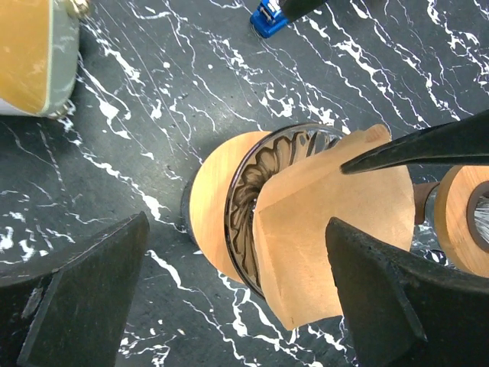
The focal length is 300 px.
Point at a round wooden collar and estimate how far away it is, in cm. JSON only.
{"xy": [215, 175], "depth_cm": 22.3}
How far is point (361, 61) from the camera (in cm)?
39.4
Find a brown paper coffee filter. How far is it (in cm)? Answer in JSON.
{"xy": [298, 202], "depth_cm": 17.0}
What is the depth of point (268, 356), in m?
0.331
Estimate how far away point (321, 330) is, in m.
0.349
